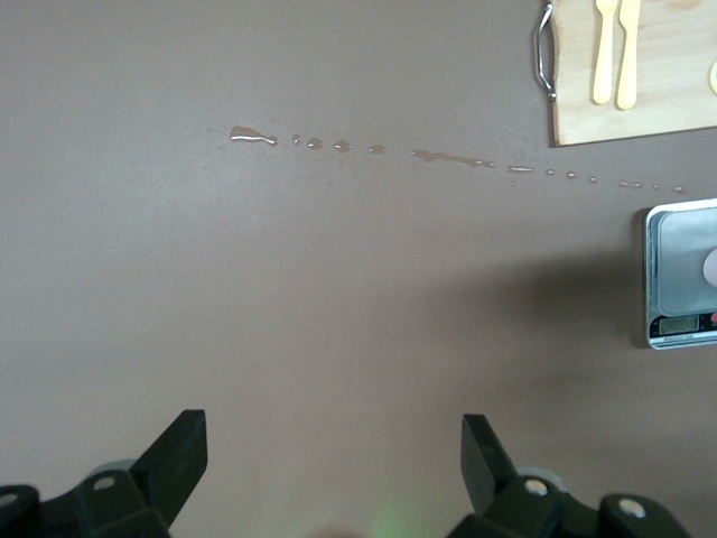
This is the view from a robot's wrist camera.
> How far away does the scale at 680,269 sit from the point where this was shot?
Around 57.3 cm.
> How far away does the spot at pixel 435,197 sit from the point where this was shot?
Around 59.4 cm.
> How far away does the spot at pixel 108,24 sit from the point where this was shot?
Around 55.2 cm.
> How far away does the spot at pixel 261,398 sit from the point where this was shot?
Around 64.6 cm.
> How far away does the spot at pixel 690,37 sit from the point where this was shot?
Around 54.1 cm.
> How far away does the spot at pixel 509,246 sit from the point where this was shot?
Around 60.6 cm.
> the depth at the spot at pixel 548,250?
60.8 cm.
